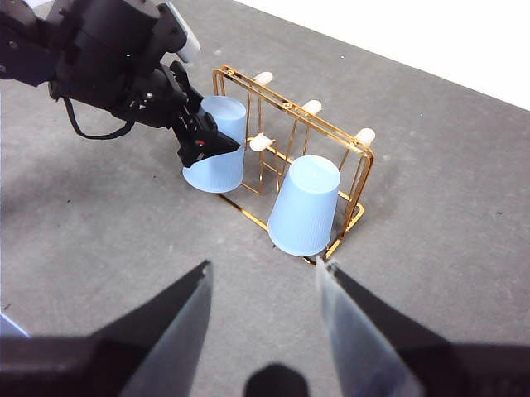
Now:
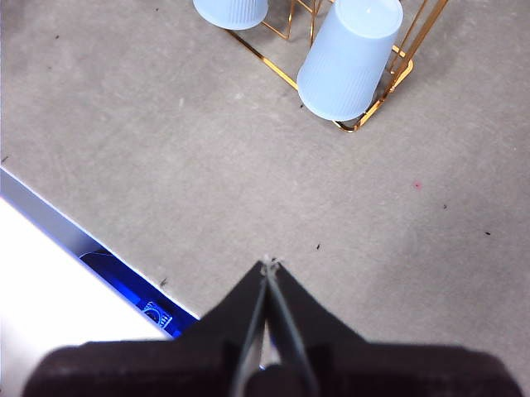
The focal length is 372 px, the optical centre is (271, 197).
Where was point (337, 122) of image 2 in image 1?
[305, 258]
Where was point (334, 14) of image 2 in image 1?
[289, 178]
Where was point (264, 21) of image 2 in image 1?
[241, 182]
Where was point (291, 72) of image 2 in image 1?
[264, 219]
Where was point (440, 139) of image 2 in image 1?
[395, 268]
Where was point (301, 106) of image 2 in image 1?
[274, 246]
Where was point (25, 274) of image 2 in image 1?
out of view
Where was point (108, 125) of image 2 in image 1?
[104, 271]
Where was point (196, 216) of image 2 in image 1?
hidden
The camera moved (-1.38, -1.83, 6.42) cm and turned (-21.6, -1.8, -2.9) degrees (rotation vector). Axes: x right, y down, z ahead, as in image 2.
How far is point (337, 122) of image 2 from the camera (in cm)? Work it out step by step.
In image 1: (305, 258)
Lens distortion: small
Without the rotation = (305, 258) rotated by (21.6, 1.8, 2.9) degrees = (318, 118)
Disparity in x = 318 - 337 = -19 px
Pixels from centre = 318 - 271 = 47 px
Depth = (focal length * move right - pixels from centre * move ahead) / disparity = (372 * (-1.38) - 47 * 6.42) / (-19) = (-513.36 - 301.74) / (-19) = -815.1 / (-19) = 42.9 cm
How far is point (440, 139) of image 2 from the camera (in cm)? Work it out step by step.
In image 1: (395, 268)
Lens distortion: small
Without the rotation = (395, 268) rotated by (21.6, 1.8, 2.9) degrees = (408, 133)
Disparity in x = 408 - 440 = -32 px
Pixels from centre = 408 - 271 = 137 px
Depth = (focal length * move right - pixels from centre * move ahead) / disparity = (372 * (-1.38) - 137 * 6.42) / (-32) = (-513.36 - 879.54) / (-32) = -1392.9 / (-32) = 43.5 cm
